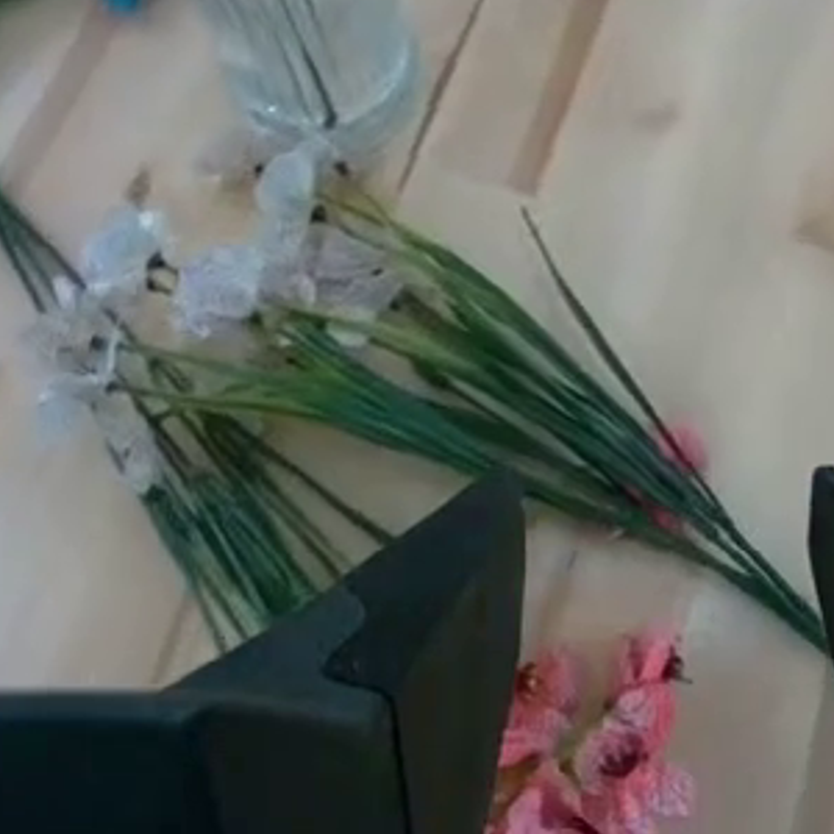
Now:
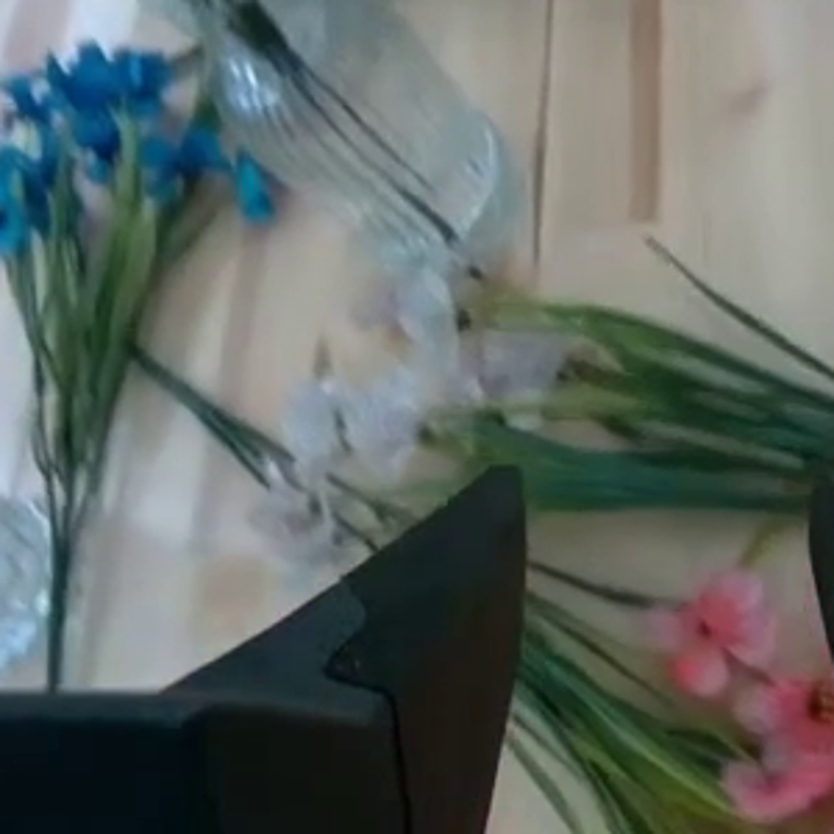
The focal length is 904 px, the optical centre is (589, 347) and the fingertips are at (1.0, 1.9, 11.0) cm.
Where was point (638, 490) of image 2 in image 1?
[429, 440]
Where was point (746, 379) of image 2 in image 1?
[565, 375]
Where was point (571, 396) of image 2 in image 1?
[397, 328]
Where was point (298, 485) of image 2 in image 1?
[82, 314]
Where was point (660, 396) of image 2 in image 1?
[480, 359]
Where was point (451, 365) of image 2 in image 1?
[289, 253]
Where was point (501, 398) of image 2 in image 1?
[330, 306]
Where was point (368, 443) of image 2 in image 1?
[191, 306]
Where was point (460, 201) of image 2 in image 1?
[354, 90]
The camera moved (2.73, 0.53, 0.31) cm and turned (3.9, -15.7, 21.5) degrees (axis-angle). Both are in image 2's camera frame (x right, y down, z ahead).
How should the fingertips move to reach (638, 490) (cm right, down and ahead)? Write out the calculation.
Same point in image 1: (429, 440)
Lens distortion: small
With the camera's turn undone = (429, 440) rotated by (-3.9, 15.7, -21.5) degrees = (730, 507)
Shift in x = 730 - 638 = 92 px
Pixels from centre = 730 - 589 = 141 px
Depth = (focal length * move right - pixels from centre * move ahead) / shift = (904 * 2.73 - 141 * 0.31) / 92 = (2467.92 - 43.71) / 92 = 2424.21 / 92 = 26.4 cm
Right of the camera = (x - centre x) * depth / focal length = (638 - 589) * 26.4 / 904 = 1.4 cm
Down from the camera = (y - centre y) * depth / focal length = (490 - 347) * 26.4 / 904 = 4.2 cm
Offset = (right, down, depth) - fingertips = (1.4, 4.2, 26.4) - (1.0, 1.9, 11.0) = (0.4, 2.3, 15.4) cm
Between the fingers? no
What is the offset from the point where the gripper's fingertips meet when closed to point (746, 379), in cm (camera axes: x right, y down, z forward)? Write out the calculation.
Same point in image 1: (565, 375)
Lens distortion: small
With the camera's turn undone = (565, 375) rotated by (-3.9, 15.7, -21.5) degrees = (836, 397)
Shift in x = 836 - 746 = 90 px
Pixels from centre = 836 - 589 = 247 px
Depth = (focal length * move right - pixels from centre * move ahead) / shift = (904 * 2.73 - 247 * 0.31) / 90 = (2467.92 - 76.57) / 90 = 2391.35 / 90 = 26.6 cm
Right of the camera = (x - centre x) * depth / focal length = (746 - 589) * 26.6 / 904 = 4.6 cm
Down from the camera = (y - centre y) * depth / focal length = (379 - 347) * 26.6 / 904 = 0.9 cm
Offset = (right, down, depth) - fingertips = (4.6, 0.9, 26.6) - (1.0, 1.9, 11.0) = (3.6, -1.0, 15.6) cm
Between the fingers? no
